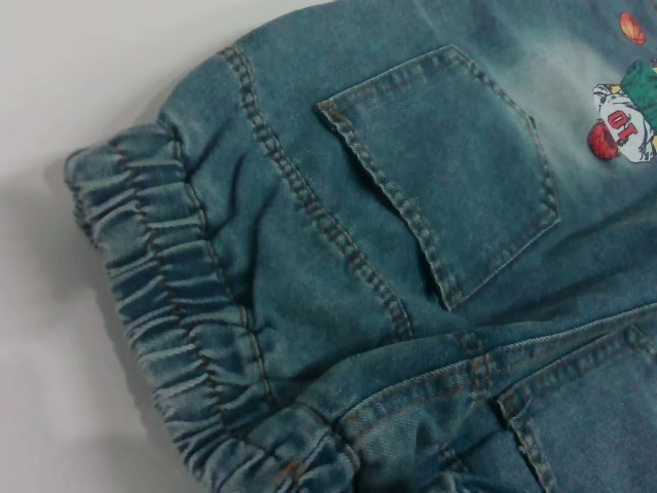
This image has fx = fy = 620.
Prompt: Let me know the depth of the spot at pixel (143, 393). Give it in cm. Leave out the unit.
Response: 22.4

Prompt: Range to the spot at pixel (397, 341)? Give it in cm. Leave out the unit.
Response: 26.0

Prompt: Which is further off, the spot at pixel (355, 20) or the spot at pixel (147, 82)?
Response: spot at pixel (355, 20)

Prompt: how far away is the spot at pixel (600, 390) from the camera in this shot
Give it in cm. Leave out the unit.
Response: 30.3

Prompt: At what distance from the camera does the spot at pixel (315, 98) appear? Give it in cm. Leave out the unit.
Response: 30.1

Prompt: Compute the norm of the vector from the spot at pixel (397, 341) to the spot at pixel (308, 348). Give it in cm. Leave out the unit.
Response: 4.1

Prompt: What's the range from the camera to the spot at pixel (308, 348)? Give it in cm. Leave out the unit.
Response: 24.1

